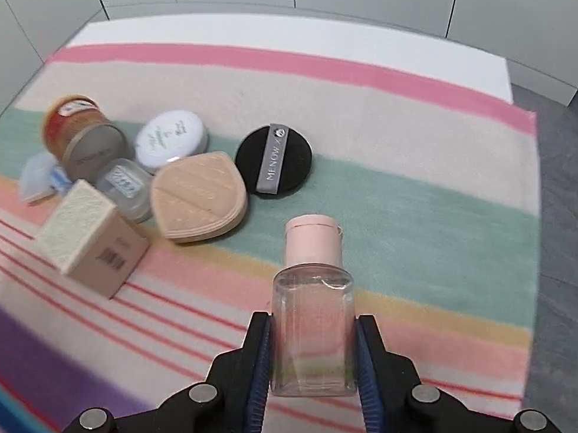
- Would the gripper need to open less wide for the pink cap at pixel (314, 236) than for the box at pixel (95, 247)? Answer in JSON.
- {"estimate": "yes"}
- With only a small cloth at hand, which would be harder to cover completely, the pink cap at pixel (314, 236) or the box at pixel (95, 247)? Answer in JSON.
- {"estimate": "the box"}
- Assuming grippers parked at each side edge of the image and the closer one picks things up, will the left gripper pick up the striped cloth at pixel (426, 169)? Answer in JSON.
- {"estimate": "no"}
